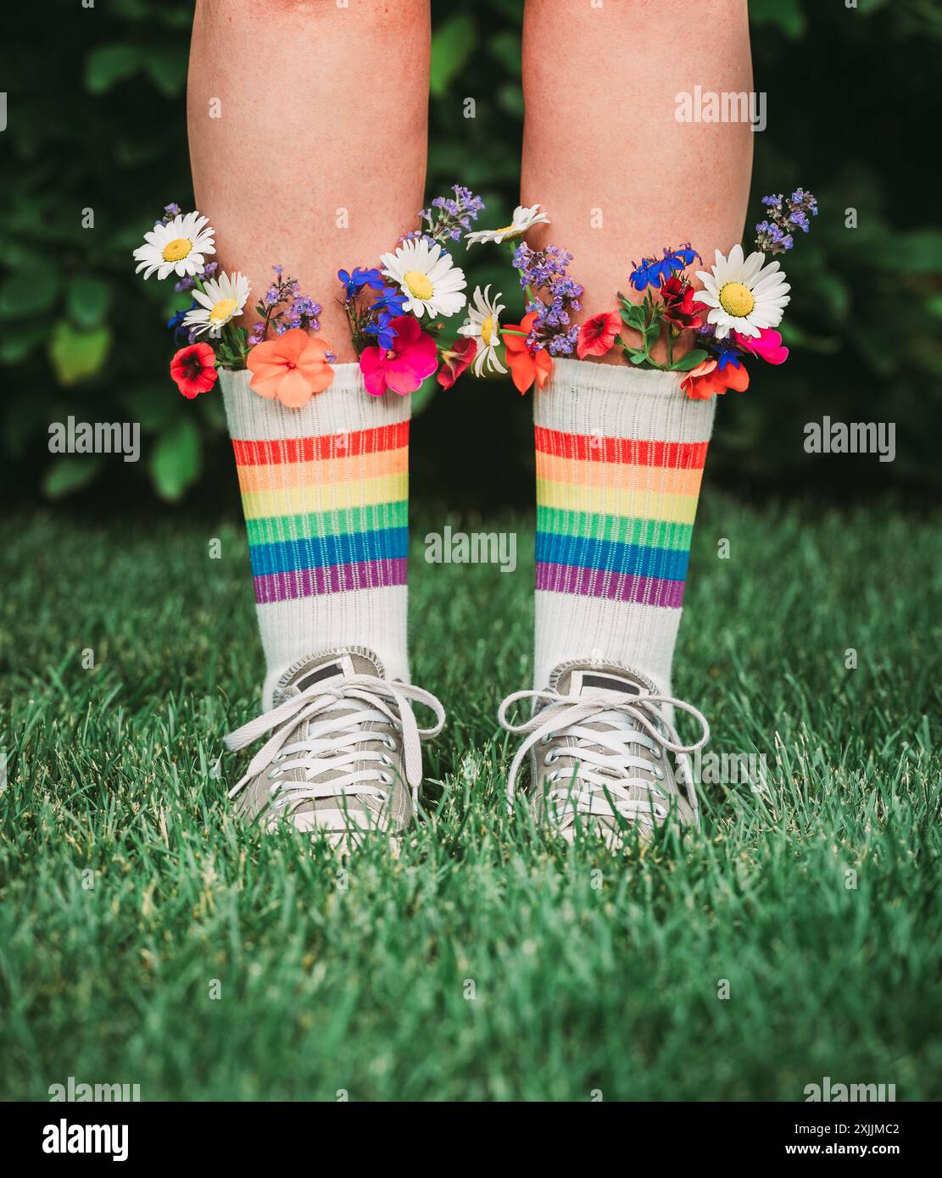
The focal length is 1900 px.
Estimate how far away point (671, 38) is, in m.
1.088
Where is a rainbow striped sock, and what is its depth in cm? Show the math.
Position in the image: (325, 519)
Endpoints: (336, 364), (338, 645)
Span in the image = √((338 - 336)² + (645 - 364)²) = 281 px
True span ≈ 16.7 cm
Depth = focal length · true span / span in the image = 1900 · 16.7 / 281 = 112.9 cm
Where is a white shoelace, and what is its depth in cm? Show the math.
Position in the image: (338, 739)
Endpoints: (232, 751), (443, 715)
Span in the image = √((443 - 232)² + (751 - 715)²) = 214 px
True span ≈ 12.6 cm
Depth = focal length · true span / span in the image = 1900 · 12.6 / 214 = 111.9 cm
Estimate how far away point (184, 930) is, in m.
0.984
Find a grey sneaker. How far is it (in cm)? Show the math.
Position in the image: (336, 751)
Endpoints: (265, 824), (402, 682)
Span in the image = √((402 - 265)² + (824 - 682)²) = 197 px
True span ≈ 11.6 cm
Depth = focal length · true span / span in the image = 1900 · 11.6 / 197 = 111.9 cm
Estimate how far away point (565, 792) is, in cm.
111.4
